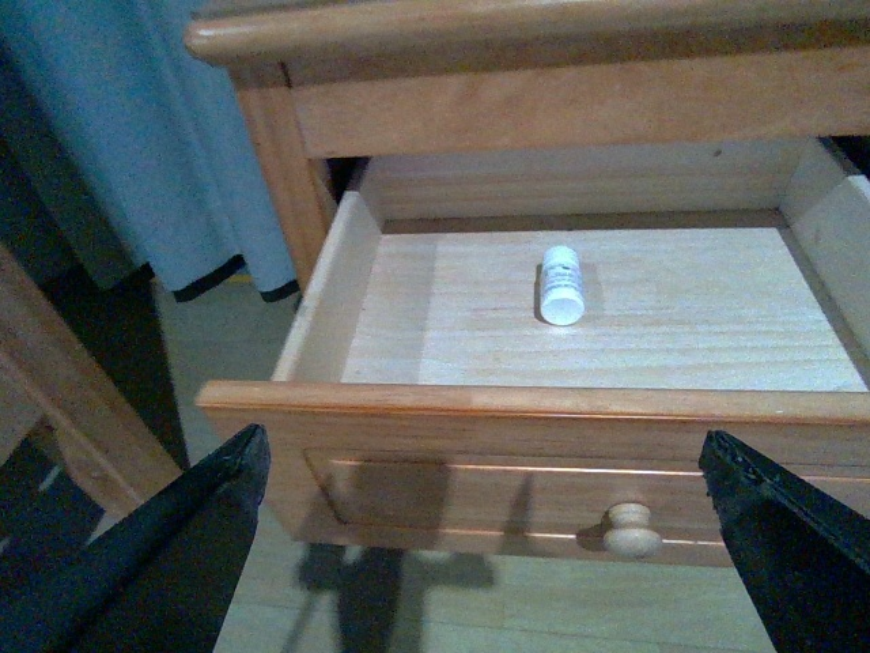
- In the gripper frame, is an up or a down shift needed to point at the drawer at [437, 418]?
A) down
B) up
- A)
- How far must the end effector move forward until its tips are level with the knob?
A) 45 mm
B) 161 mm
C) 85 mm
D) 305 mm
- C)
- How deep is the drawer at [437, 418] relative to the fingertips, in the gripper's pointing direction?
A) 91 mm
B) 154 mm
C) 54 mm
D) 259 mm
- A)
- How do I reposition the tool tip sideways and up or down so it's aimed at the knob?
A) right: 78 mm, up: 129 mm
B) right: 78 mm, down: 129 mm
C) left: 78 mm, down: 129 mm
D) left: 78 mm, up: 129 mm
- B)
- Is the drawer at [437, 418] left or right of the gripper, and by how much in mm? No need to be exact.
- left: 8 mm
